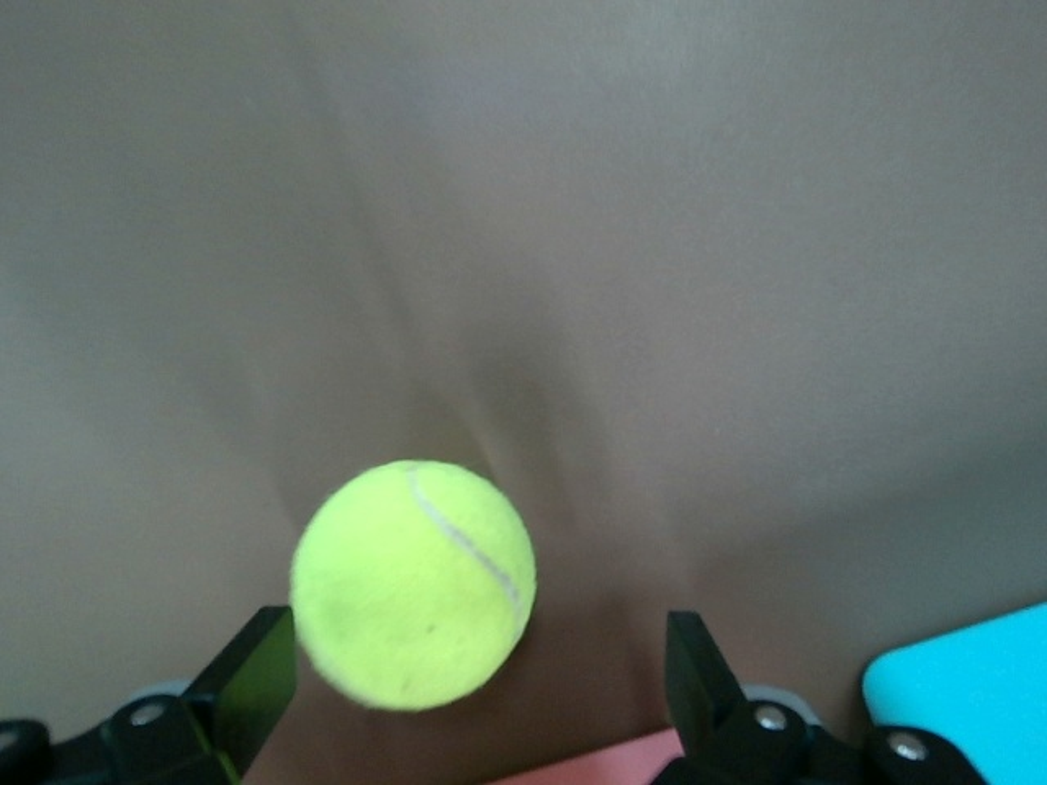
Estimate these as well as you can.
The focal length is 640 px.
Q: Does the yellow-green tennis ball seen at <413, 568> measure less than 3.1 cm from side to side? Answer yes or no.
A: No
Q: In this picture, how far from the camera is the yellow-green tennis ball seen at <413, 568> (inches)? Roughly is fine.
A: 6 in, roughly.
